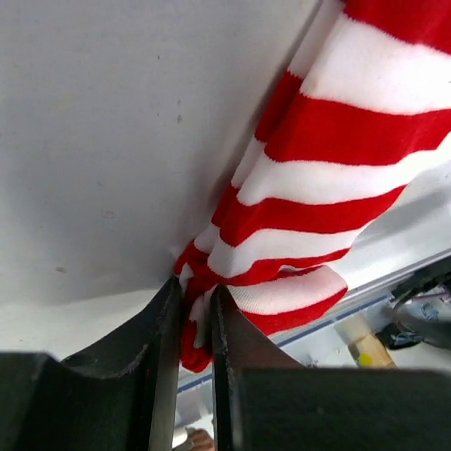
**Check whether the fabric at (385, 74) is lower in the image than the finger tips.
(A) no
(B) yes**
A

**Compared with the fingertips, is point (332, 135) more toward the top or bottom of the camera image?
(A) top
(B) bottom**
A

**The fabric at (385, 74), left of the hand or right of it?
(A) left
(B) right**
B

